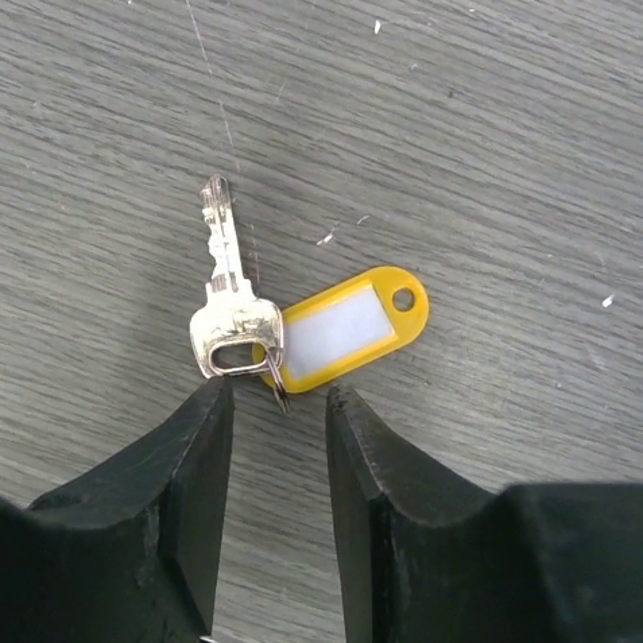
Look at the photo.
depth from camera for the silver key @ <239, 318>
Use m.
0.151 meters.
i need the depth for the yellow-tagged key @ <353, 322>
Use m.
0.154 meters.
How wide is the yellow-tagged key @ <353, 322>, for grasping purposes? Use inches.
0.9 inches.
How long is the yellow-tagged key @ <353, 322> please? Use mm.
41 millimeters.
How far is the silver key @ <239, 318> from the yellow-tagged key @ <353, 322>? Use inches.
1.2 inches.
